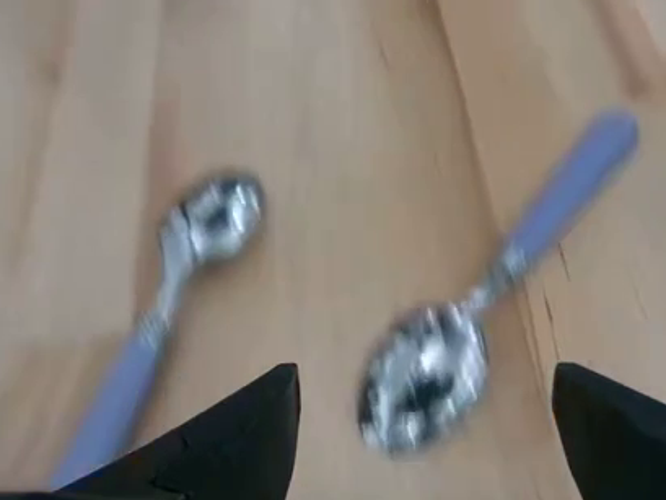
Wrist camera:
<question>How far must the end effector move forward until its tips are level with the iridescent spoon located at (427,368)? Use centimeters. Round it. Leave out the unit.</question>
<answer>6</answer>
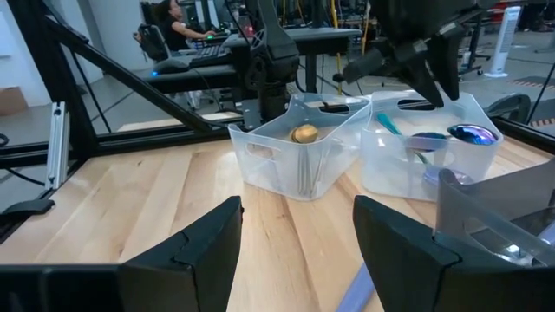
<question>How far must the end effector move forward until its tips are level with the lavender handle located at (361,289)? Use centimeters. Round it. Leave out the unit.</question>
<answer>8</answer>
